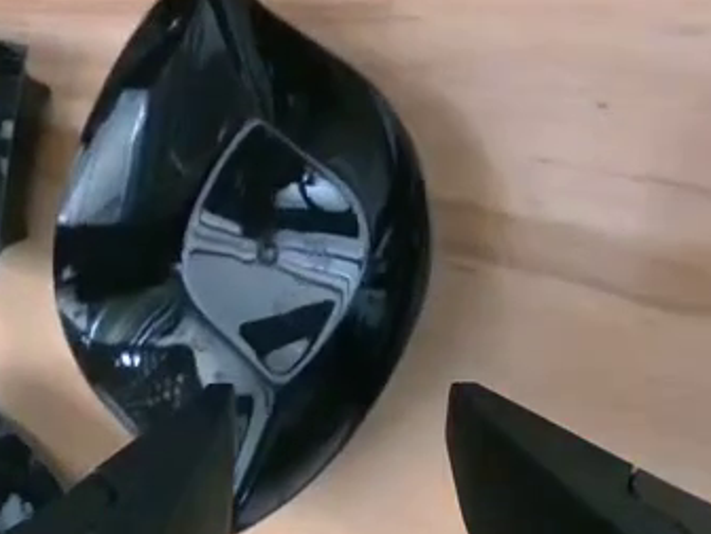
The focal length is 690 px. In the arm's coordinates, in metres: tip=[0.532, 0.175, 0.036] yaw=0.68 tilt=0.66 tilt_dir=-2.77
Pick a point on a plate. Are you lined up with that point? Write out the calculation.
Plate: at (242, 312)
Where the gripper would land if it went straight down: (378, 391)
Gap right in the picture ≈ -0.023 m
Gap up in the picture ≈ 0.012 m
Picture right, in the arm's axes = (cos(yaw), sin(yaw)) = (cos(0.68), sin(0.68)) = (0.778, 0.629)
Picture up, in the arm's axes = (-sin(yaw), cos(yaw)) = (-0.629, 0.778)
Move = gap right · picture right + gap up · picture up = -0.023 · (0.778, 0.629) + 0.012 · (-0.629, 0.778) = (-0.025, -0.005) m
Goal = tip + move = (0.532, 0.175) + (-0.025, -0.005) = (0.507, 0.170) m
Distance to move = √((-0.025)² + (-0.005)²) = 0.025 m
Lined up (within 0.02 m)? 0.025 ≥ 0.02, so no
